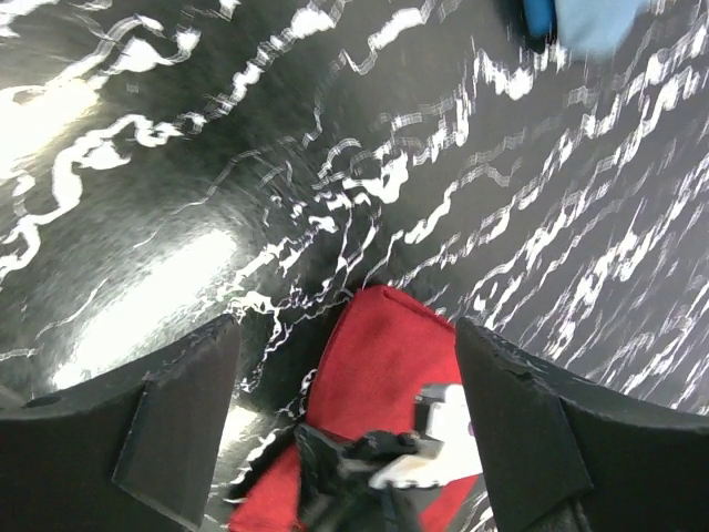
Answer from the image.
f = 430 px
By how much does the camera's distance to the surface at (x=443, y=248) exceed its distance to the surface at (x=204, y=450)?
273 millimetres
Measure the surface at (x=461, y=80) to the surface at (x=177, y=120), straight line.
220 millimetres
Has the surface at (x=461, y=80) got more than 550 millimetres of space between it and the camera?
Nope
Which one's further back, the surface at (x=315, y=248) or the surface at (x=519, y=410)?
The surface at (x=315, y=248)
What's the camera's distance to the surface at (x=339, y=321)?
354 millimetres
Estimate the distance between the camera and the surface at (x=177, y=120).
267 millimetres
